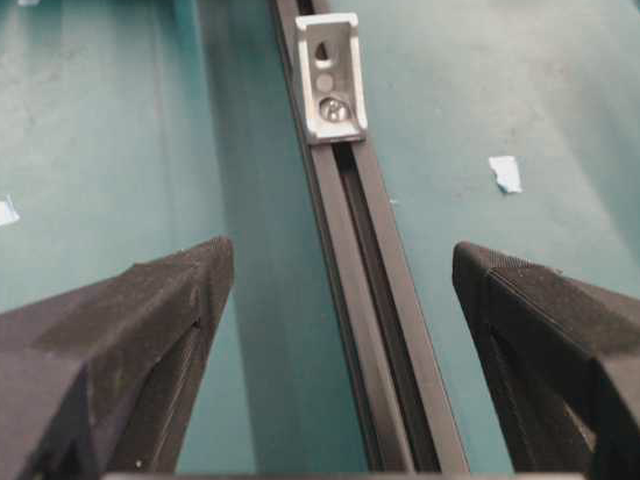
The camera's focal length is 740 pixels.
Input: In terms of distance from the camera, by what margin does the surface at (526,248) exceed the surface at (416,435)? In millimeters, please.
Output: Roughly 79 millimeters.
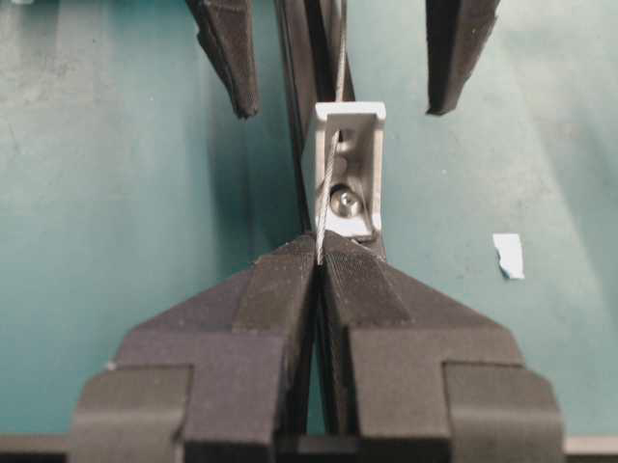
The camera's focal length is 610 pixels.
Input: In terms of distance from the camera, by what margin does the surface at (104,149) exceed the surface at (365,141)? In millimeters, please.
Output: Roughly 47 millimeters.
